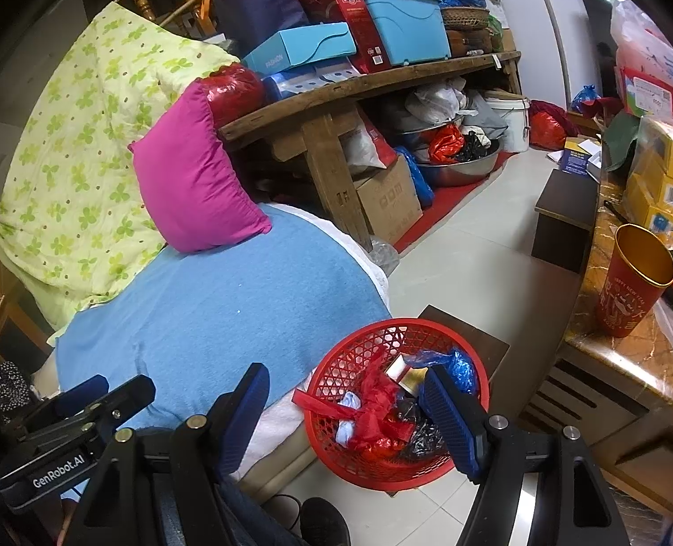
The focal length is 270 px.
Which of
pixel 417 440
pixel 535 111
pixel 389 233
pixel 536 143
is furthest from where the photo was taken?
pixel 536 143

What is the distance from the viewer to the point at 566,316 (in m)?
0.582

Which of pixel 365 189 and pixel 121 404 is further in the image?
pixel 365 189

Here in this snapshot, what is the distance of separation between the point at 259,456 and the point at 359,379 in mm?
216

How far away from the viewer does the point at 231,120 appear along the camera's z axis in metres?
0.528

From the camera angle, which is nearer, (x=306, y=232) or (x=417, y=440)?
(x=417, y=440)

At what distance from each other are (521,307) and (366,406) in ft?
2.033

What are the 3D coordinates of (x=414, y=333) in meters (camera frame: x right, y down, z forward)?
(0.117, 0.090, 0.392)

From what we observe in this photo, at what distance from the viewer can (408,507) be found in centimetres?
42.2

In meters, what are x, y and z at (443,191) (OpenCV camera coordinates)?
(0.524, -0.413, 1.245)

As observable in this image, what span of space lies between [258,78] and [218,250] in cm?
45.2

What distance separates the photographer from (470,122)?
1.152m

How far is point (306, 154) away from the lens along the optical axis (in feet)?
2.215

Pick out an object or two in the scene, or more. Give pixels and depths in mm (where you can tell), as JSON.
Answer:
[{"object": "dark stool", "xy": [562, 211], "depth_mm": 600}, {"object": "red cup", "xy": [636, 278]}, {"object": "gold box", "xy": [407, 374]}]

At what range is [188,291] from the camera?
542 millimetres

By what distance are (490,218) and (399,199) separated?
0.405 meters

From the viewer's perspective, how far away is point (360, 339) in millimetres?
411

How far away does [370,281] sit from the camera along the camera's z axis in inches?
17.76
